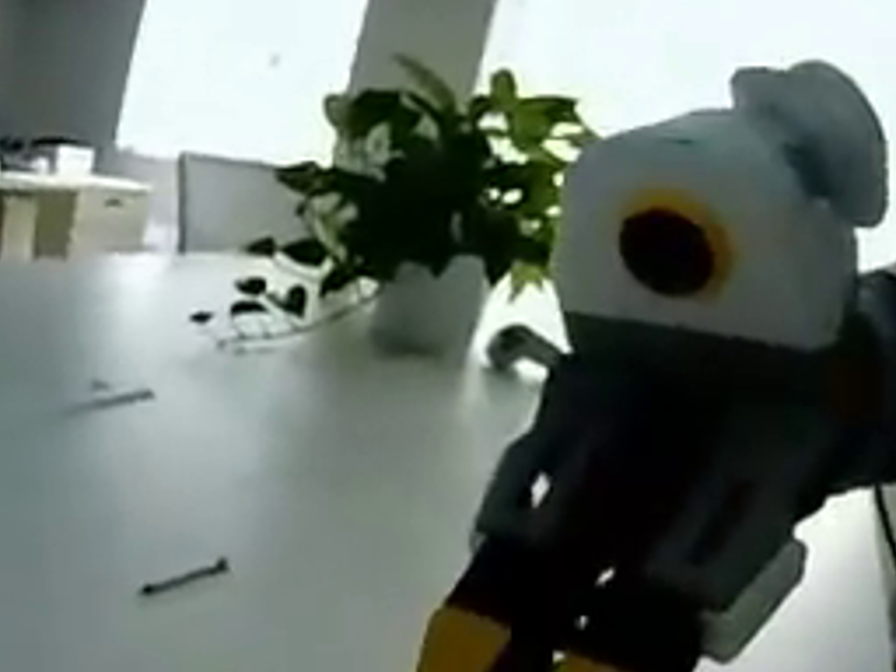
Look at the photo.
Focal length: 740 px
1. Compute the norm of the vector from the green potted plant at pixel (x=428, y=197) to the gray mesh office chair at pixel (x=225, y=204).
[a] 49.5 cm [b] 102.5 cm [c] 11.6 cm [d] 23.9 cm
b
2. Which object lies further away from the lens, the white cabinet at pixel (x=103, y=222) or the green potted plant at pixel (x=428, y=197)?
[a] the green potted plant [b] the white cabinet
b
